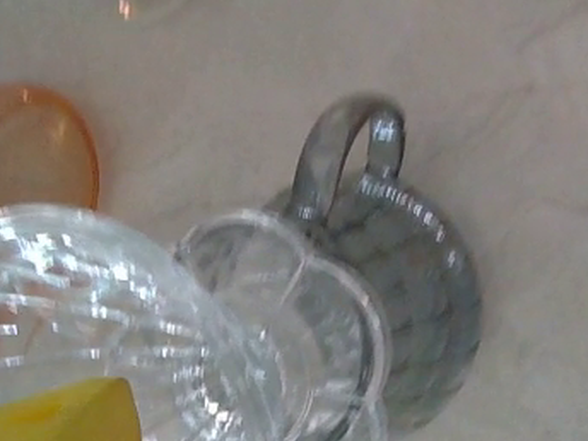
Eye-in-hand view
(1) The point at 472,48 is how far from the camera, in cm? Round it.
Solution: 27 centimeters
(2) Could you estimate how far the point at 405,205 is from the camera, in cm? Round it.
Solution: 26 centimeters
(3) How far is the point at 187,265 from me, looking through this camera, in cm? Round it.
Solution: 22 centimeters
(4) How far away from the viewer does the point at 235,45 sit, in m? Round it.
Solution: 0.32 meters
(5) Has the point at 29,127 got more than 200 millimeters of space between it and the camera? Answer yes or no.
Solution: yes
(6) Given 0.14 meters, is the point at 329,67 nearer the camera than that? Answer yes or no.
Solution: no
